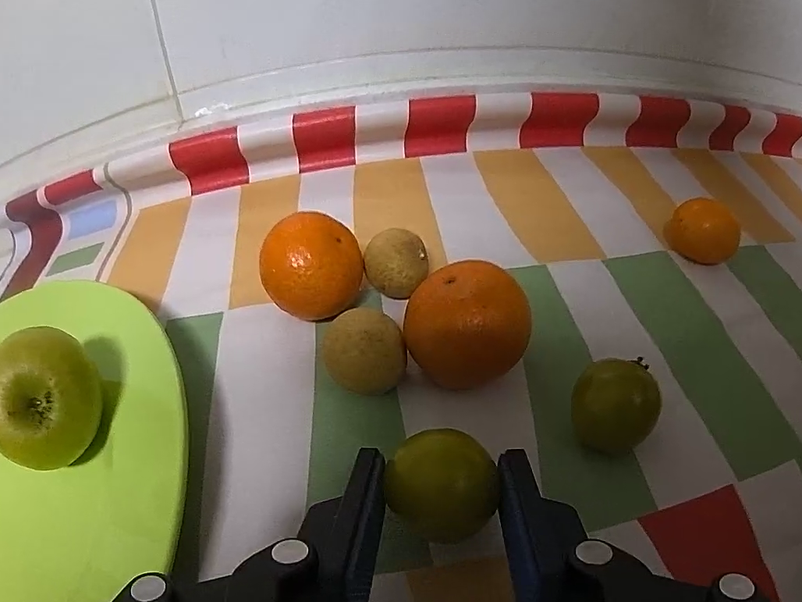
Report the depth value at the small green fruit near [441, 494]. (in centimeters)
Roughly 10.9 cm.
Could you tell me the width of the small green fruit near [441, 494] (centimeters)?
Roughly 2.9 cm.
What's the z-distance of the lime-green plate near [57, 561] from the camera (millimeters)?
Roughly 109 mm.
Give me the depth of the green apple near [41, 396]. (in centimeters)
Roughly 11.3 cm.
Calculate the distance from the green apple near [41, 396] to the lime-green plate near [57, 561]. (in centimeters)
Roughly 5.6 cm.
